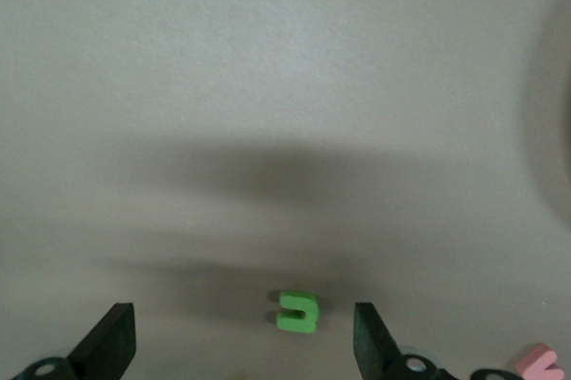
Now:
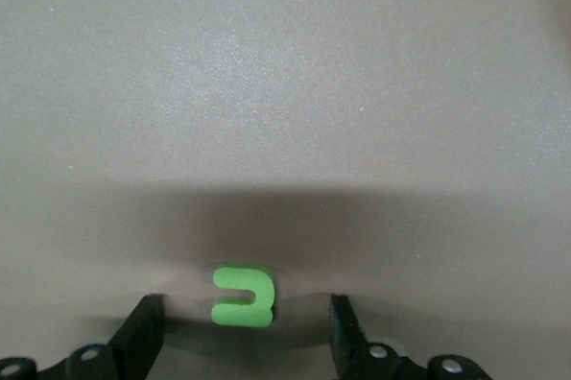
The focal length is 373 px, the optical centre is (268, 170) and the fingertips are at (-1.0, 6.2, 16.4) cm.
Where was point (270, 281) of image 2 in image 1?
[315, 305]
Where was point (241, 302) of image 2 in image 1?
[296, 317]
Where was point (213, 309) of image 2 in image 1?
[278, 320]
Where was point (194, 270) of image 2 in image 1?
[264, 290]
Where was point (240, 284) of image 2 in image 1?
[296, 306]
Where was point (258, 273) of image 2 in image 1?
[308, 300]
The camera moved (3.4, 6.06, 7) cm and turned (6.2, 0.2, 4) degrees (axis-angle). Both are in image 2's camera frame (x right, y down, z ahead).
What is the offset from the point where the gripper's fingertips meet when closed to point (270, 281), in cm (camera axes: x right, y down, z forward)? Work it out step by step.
Same point in image 1: (315, 305)
Lens distortion: small
Without the rotation = (315, 305) rotated by (-6.2, -0.2, -4) degrees = (327, 349)
Shift in y = 349 − 281 = 68 px
Pixels from centre = 349 − 170 = 179 px
Depth = (focal length × move down − pixels from centre × move ahead) ÷ shift = (373 × 6.06 − 179 × 7) ÷ 68 = (2260.38 − 1253) ÷ 68 = 1007.38 ÷ 68 = 14.8 cm
Right of the camera = (x − centre x) × depth ÷ focal length = (270 − 268) × 14.8 ÷ 373 = 0.1 cm
Down from the camera = (y − centre y) × depth ÷ focal length = (281 − 170) × 14.8 ÷ 373 = 4.4 cm
Offset = (right, down, depth) − fingertips = (0.1, 4.4, 14.8) − (-1.0, 6.2, 16.4) = (1.1, -1.8, -1.6) cm
Between the fingers? no
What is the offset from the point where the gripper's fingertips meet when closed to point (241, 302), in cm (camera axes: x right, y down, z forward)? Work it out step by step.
Same point in image 1: (296, 317)
Lens distortion: small
Without the rotation = (296, 317) rotated by (-6.2, -0.2, -4) degrees = (308, 363)
Shift in x = 308 − 241 = 67 px
Pixels from centre = 308 − 268 = 40 px
Depth = (focal length × move right − pixels from centre × move ahead) ÷ shift = (373 × 3.4 − 40 × 7) ÷ 67 = (1268.2 − 280) ÷ 67 = 988.2 ÷ 67 = 14.7 cm
Right of the camera = (x − centre x) × depth ÷ focal length = (241 − 268) × 14.7 ÷ 373 = -1.1 cm
Down from the camera = (y − centre y) × depth ÷ focal length = (302 − 170) × 14.7 ÷ 373 = 5.2 cm
Offset = (right, down, depth) − fingertips = (-1.1, 5.2, 14.7) − (-1.0, 6.2, 16.4) = (-0.1, -1.0, -1.7) cm
Between the fingers? maybe
